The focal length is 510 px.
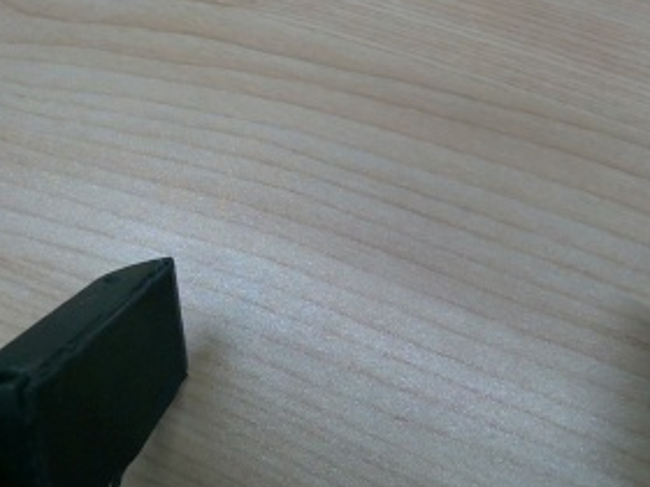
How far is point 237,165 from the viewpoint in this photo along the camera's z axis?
0.397ft

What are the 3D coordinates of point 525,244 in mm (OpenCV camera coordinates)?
(43, 0, 104)

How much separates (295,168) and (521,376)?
67mm

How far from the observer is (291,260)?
0.109m

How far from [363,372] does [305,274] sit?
0.078ft

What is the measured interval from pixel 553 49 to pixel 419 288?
7.8 cm

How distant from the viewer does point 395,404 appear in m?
0.094

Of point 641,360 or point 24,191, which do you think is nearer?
point 641,360

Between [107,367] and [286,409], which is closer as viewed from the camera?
[107,367]

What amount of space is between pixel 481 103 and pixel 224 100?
0.065 metres

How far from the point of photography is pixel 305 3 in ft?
0.472

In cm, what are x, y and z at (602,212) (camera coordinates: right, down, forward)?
(6.2, -0.7, 10.6)

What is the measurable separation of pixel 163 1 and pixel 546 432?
0.148 metres

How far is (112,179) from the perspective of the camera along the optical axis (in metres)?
0.123

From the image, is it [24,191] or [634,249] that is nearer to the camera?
[634,249]

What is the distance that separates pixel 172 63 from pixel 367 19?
0.176 feet

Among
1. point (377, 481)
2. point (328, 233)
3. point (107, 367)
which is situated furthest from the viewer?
point (328, 233)

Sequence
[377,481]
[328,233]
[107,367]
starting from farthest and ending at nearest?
1. [328,233]
2. [377,481]
3. [107,367]

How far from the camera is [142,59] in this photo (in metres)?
0.140

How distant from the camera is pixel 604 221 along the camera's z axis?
10.5cm

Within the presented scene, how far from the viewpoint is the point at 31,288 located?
11.2cm

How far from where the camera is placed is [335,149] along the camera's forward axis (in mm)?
120

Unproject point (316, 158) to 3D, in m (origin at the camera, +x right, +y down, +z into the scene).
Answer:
(-0.002, -0.020, 0.120)
